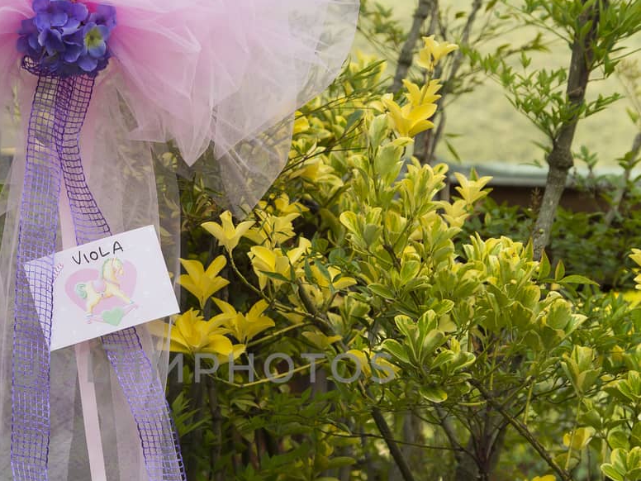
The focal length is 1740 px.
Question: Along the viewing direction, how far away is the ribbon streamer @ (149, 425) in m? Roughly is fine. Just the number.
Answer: 1.7

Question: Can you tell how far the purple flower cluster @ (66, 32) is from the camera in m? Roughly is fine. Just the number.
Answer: 1.6

